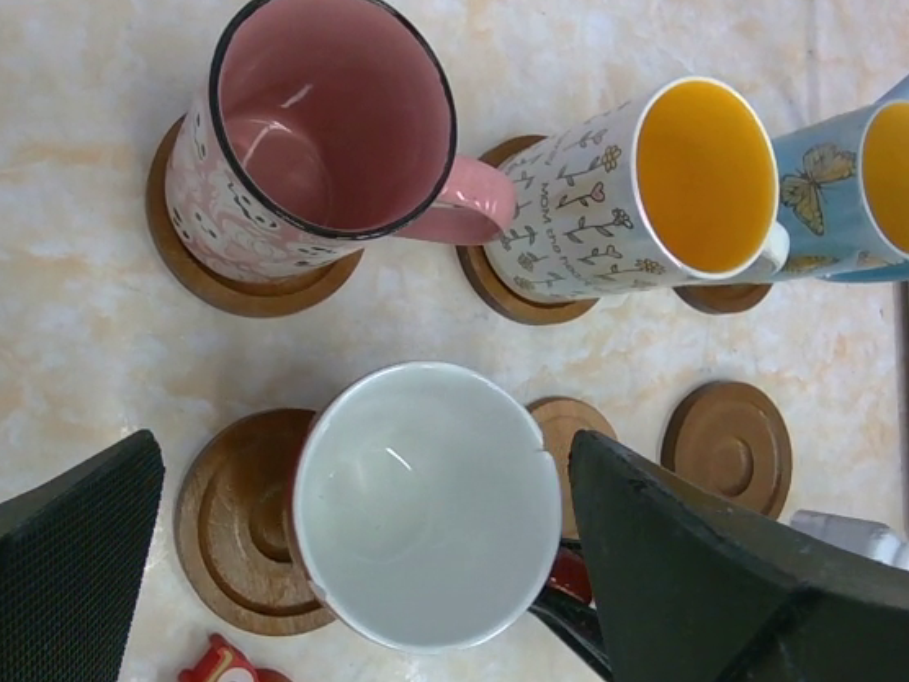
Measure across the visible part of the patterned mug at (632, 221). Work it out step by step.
True size ≈ 7.9 cm
Edge pixels: (619, 107), (640, 289)
Size in pixels = √((640 − 619)² + (289 − 107)²) = 183 px
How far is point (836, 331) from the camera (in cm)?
52.2
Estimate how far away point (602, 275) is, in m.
0.33
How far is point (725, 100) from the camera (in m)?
0.31
